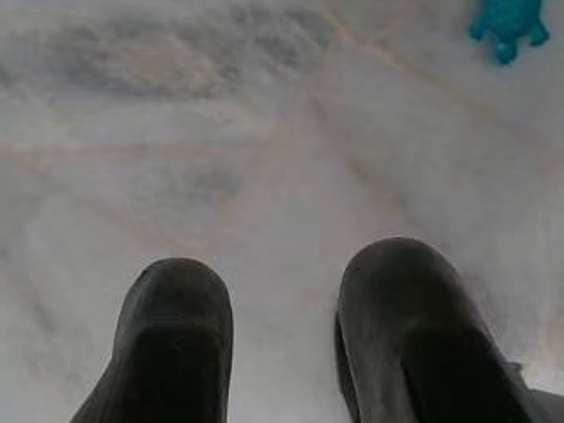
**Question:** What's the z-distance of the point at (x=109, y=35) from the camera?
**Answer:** 64.0 cm

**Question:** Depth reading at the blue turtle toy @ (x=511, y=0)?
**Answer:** 60.2 cm

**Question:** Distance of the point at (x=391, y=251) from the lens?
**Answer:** 10.0 cm

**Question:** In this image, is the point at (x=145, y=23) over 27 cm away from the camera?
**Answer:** yes

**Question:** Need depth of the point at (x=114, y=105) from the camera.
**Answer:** 64.0 cm

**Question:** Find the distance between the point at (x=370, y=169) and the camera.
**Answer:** 62.8 cm

